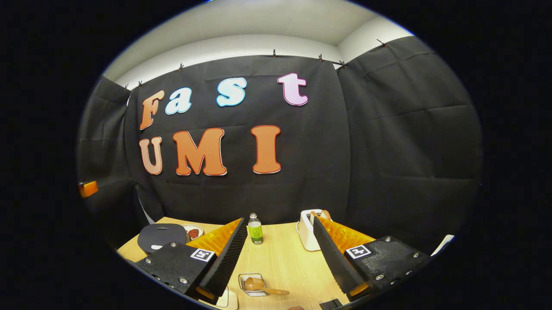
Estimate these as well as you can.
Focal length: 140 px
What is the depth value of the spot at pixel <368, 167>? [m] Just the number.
0.745
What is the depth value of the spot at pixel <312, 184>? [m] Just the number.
0.879
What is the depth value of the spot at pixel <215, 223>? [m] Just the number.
0.827
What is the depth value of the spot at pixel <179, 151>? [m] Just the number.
0.756
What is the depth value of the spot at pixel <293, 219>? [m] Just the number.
0.885
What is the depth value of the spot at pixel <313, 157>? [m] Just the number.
0.867
